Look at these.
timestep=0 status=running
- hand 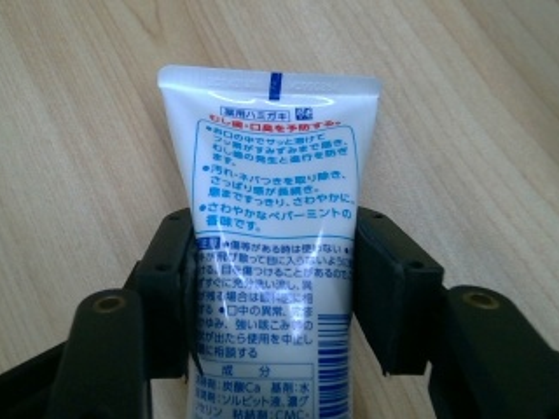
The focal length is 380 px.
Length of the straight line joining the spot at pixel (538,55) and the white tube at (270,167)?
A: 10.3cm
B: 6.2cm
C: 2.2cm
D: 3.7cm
A: 10.3cm
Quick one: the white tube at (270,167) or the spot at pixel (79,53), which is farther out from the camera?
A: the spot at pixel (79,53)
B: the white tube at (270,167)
A: the spot at pixel (79,53)
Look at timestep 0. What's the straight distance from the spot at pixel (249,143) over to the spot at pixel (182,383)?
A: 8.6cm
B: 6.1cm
B: 6.1cm
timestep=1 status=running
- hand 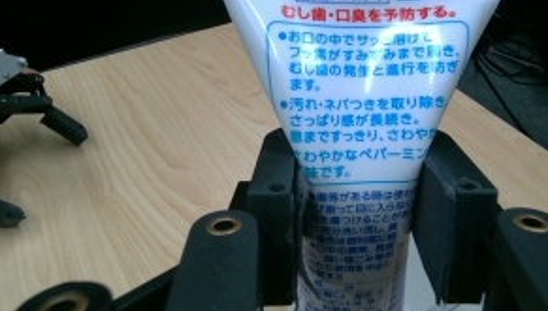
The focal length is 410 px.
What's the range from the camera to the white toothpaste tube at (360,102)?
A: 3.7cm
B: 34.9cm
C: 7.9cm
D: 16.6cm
C: 7.9cm
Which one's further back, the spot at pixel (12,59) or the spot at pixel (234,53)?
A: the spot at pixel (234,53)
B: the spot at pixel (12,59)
A: the spot at pixel (234,53)
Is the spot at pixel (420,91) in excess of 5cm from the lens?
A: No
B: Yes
B: Yes
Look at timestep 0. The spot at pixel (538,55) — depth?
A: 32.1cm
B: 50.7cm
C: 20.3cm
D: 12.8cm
D: 12.8cm
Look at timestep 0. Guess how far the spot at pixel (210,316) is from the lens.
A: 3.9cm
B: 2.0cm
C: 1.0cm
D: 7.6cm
D: 7.6cm
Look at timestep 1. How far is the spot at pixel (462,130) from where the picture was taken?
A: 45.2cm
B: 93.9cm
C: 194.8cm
A: 45.2cm
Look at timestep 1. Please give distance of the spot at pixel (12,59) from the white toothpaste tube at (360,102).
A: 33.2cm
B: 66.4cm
A: 33.2cm
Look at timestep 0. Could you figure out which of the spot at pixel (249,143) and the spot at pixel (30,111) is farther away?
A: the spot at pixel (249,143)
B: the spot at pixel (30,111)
B: the spot at pixel (30,111)
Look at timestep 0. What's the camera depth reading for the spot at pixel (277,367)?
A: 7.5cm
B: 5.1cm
A: 7.5cm
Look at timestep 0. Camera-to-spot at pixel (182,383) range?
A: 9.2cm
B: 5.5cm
A: 9.2cm
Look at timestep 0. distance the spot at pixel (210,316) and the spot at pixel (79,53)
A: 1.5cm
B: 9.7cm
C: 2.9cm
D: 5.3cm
B: 9.7cm
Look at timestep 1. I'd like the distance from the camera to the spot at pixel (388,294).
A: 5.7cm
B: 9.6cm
B: 9.6cm
